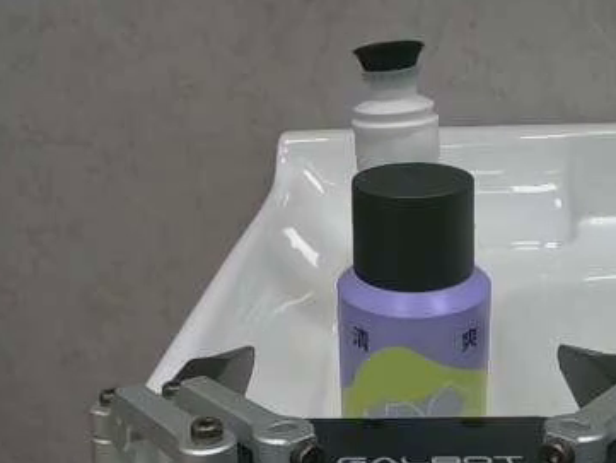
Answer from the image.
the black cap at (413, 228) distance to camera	7 in
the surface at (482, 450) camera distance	5 in
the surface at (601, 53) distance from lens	19 in
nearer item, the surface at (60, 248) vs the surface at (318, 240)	The surface at (318, 240)
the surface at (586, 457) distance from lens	5 in
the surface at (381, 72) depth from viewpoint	12 in
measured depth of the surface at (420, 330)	7 in
